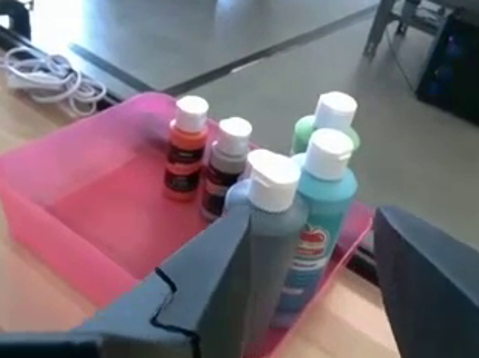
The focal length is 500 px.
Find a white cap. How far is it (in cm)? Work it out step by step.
Position in the image: (329, 147)
Opposite edges: (321, 179), (335, 130)
Size in pixels = sqrt((335 - 321)**2 + (179 - 130)**2) = 51 px
Physical size ~ 3.2 cm
Depth = focal length * physical size / size in pixels = 500 * 3.2 / 51 = 31.4 cm
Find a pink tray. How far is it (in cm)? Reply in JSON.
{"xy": [91, 218], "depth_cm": 43.7}
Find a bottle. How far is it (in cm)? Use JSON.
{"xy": [329, 185], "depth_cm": 31.8}
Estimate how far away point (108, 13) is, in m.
2.81
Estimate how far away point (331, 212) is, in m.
0.32
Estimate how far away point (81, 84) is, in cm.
55.0
